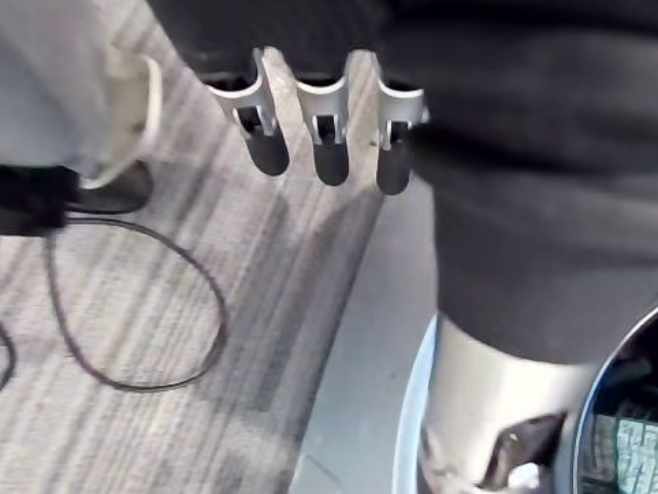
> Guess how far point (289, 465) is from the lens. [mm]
about 460 millimetres
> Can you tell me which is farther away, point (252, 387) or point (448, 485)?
point (252, 387)
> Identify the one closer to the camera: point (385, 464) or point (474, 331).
point (474, 331)
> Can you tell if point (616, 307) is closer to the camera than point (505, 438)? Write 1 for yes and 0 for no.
1
